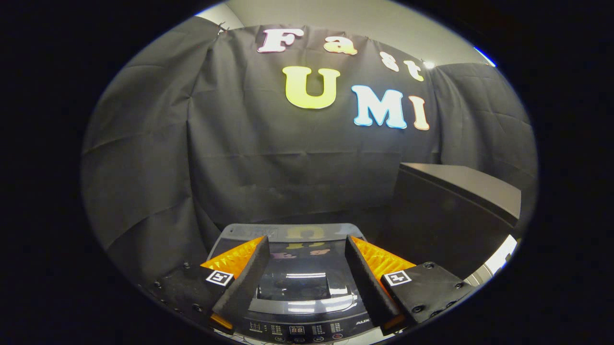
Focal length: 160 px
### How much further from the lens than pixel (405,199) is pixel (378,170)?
56.2cm.

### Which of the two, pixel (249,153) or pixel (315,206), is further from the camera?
Pixel (315,206).

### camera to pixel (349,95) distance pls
74.7cm.

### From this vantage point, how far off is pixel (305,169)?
80.1cm.

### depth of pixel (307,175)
80.9cm.

